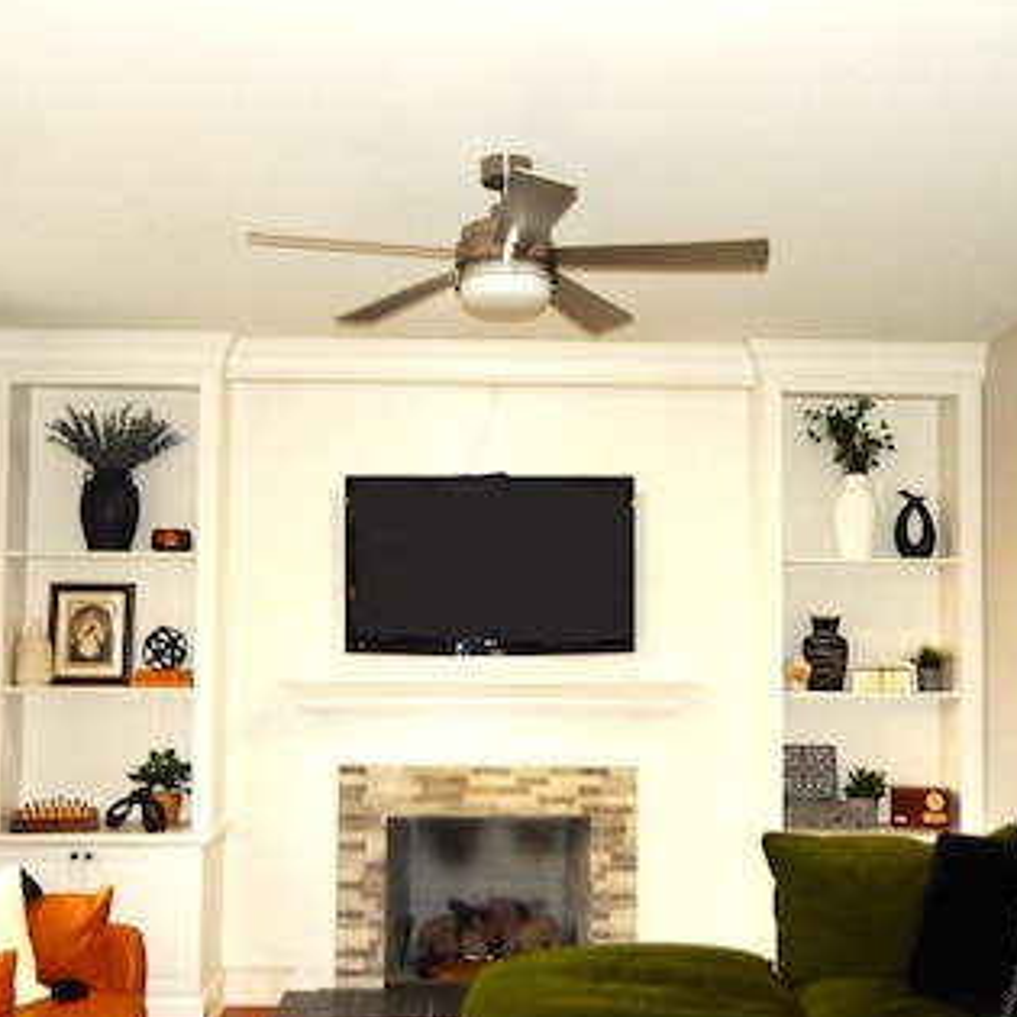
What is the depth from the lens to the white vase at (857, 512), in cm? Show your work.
Edge pixels: (854, 473), (854, 561)
Real span parallel to the image plane ≈ 35.5 cm
Span in the image = 561 − 473 = 88 px
Focal length ≈ 1350 px
Distance from the camera = focal length × real span / span in the image = 1350 × 35.5 / 88 = 544.6 cm
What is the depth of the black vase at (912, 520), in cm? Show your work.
Edge pixels: (915, 492), (911, 559)
Real span parallel to the image plane ≈ 27.5 cm
Span in the image = √((915 − 911)² + (559 − 492)²) = 67 px
Distance from the camera = focal length × real span / span in the image = 1350 × 27.5 / 67 = 554.1 cm
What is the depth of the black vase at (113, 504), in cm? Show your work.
Edge pixels: (108, 467), (108, 552)
Real span parallel to the image plane ≈ 33.6 cm
Span in the image = 552 − 467 = 85 px
Distance from the camera = focal length × real span / span in the image = 1350 × 33.6 / 85 = 533.6 cm
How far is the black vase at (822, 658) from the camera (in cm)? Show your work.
Edge pixels: (825, 615), (825, 692)
Real span parallel to the image plane ≈ 30.9 cm
Span in the image = 692 − 615 = 77 px
Distance from the camera = focal length × real span / span in the image = 1350 × 30.9 / 77 = 541.8 cm
